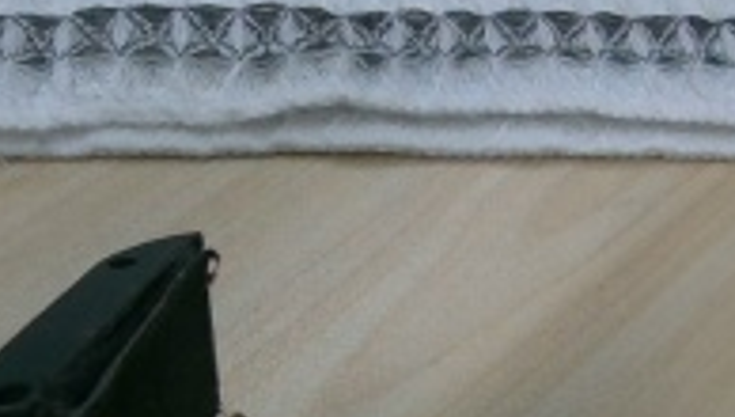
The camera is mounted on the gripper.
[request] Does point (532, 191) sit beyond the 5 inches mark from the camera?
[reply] Yes.
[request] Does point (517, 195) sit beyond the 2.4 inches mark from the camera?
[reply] Yes.
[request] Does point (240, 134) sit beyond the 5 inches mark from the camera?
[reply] Yes.
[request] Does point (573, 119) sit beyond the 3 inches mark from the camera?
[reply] Yes.
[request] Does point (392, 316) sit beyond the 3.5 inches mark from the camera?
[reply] Yes.
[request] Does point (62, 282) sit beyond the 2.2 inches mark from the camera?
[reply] Yes.
